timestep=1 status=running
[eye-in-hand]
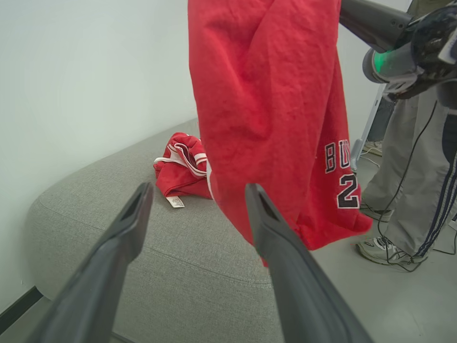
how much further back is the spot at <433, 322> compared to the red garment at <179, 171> Roughly 0.27m
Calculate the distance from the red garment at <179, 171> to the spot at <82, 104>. Roughly 0.33m
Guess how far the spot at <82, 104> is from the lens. Roughly 0.55m
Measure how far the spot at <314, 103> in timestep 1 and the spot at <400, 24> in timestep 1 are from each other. Roughly 0.11m
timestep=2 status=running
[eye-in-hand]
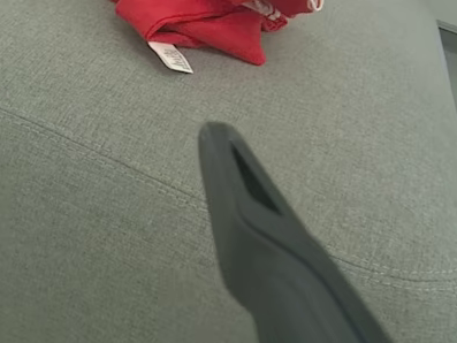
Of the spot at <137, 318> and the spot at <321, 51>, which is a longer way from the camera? The spot at <321, 51>
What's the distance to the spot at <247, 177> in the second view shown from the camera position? Roughly 0.11m
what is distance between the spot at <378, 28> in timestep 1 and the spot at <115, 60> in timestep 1 Roughly 0.63m
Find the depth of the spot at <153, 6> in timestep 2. Roughly 0.40m
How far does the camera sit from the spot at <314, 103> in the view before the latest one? Roughly 0.18m
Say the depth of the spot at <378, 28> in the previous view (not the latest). Roughly 0.21m
